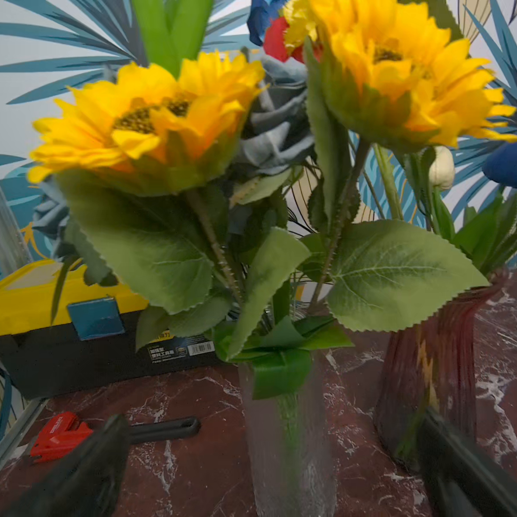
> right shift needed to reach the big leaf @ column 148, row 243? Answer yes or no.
No.
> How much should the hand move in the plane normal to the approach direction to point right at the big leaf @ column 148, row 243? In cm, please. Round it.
6 cm to the left, then 3 cm up.
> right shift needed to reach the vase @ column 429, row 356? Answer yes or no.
Yes.
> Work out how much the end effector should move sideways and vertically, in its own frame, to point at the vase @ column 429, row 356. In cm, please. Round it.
14 cm to the right, then 11 cm down.
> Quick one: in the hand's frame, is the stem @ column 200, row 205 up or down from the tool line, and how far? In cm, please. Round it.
4 cm up.
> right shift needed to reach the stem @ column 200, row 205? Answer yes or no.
No.
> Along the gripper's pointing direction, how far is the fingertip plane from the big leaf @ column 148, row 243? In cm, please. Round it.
~7 cm.
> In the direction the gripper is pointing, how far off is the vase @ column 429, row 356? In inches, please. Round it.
~5 in.
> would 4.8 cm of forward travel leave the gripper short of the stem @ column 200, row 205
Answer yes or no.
Yes.
